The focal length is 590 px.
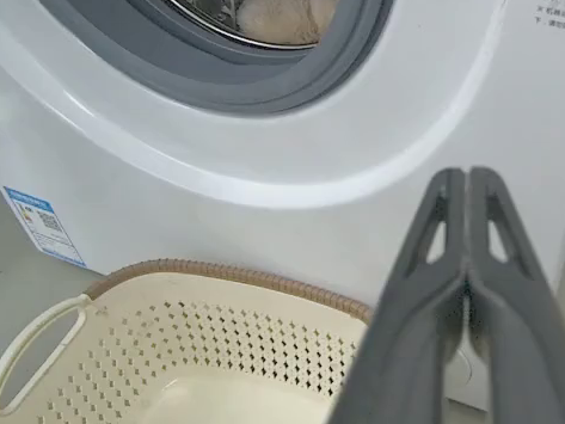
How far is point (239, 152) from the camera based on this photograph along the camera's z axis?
51.0 centimetres

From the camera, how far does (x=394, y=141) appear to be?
1.336ft

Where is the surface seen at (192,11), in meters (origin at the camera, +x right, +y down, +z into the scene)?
(-0.081, -0.185, 0.564)

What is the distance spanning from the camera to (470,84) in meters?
0.332

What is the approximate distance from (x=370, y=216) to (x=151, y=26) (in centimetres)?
25.5

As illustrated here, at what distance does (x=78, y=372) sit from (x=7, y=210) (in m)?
0.409

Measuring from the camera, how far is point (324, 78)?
1.326ft

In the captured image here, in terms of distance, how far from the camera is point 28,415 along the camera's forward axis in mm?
558

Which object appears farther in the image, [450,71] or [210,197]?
[210,197]

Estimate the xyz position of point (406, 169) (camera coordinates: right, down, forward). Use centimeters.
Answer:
(8.3, -2.9, 39.7)

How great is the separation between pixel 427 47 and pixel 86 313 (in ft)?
1.321

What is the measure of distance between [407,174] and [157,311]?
334mm

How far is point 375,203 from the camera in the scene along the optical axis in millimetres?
433

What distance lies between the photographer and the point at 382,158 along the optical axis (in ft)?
1.391

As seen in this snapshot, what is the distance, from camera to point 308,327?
57.5 centimetres

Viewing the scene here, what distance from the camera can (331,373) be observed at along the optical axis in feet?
1.976

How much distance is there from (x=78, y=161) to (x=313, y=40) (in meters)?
0.246

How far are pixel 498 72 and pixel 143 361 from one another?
1.596 feet

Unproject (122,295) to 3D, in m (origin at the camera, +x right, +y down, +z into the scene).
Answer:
(-0.142, 0.075, 0.611)
